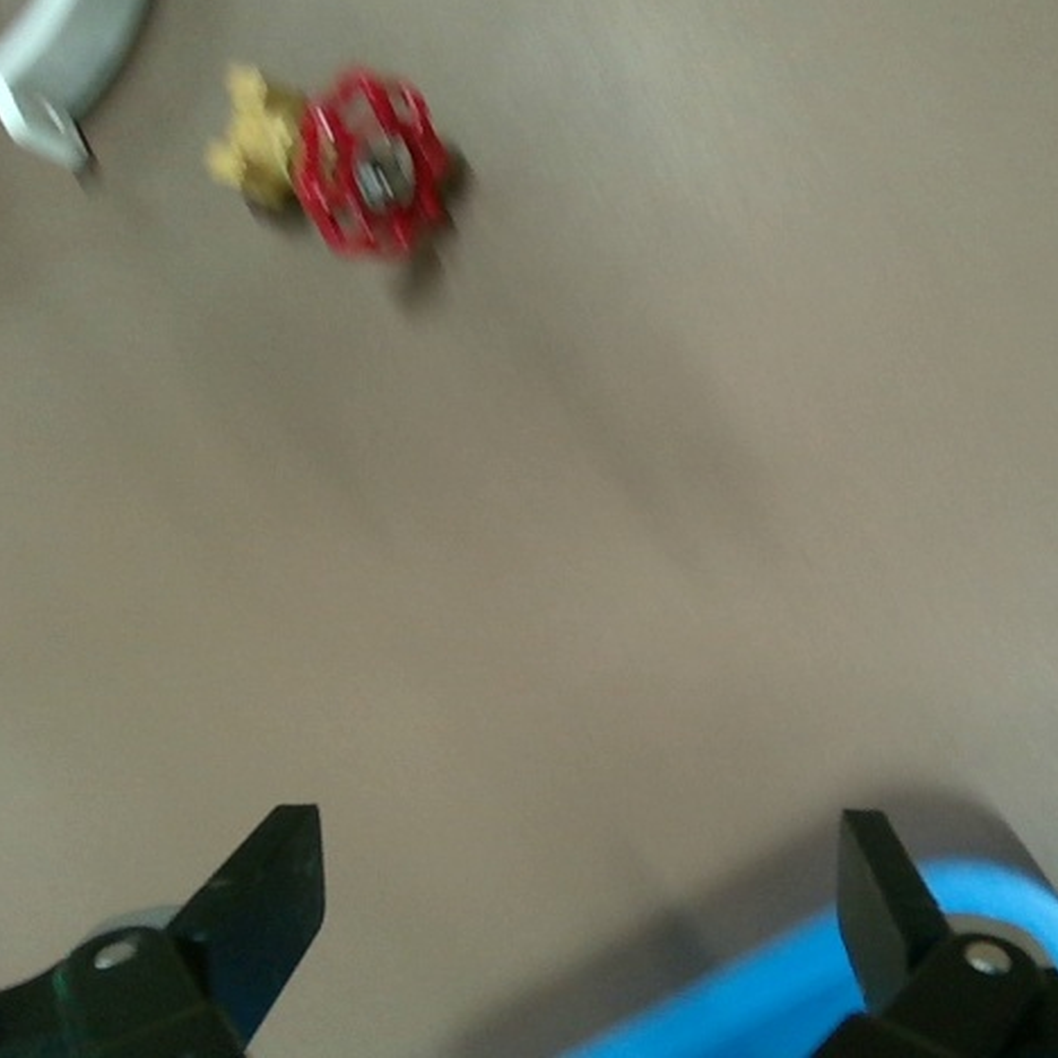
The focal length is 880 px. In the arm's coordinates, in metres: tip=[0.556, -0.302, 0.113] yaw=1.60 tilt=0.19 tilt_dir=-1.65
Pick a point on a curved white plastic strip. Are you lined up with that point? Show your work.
Curved white plastic strip: pixel (57, 57)
Spot straight below the gripper: (674, 694)
Error right in the image ≈ -0.199 m
Error up in the image ≈ 0.213 m
Image right, in the arm's axes = (cos(yaw), sin(yaw)) = (cos(1.60), sin(1.60)) = (-0.029, 1.000)
Image up, in the arm's axes = (-sin(yaw), cos(yaw)) = (-1.000, -0.029)
Move = error right · image right + error up · image up = -0.199 · (-0.029, 1.000) + 0.213 · (-1.000, -0.029) = (-0.207, -0.205) m
Target = tip + move = (0.556, -0.302) + (-0.207, -0.205) = (0.349, -0.507) m
Distance to move = √((-0.207)² + (-0.205)²) = 0.291 m
Lined up (within 0.02 m)? 0.291 ≥ 0.02, so no
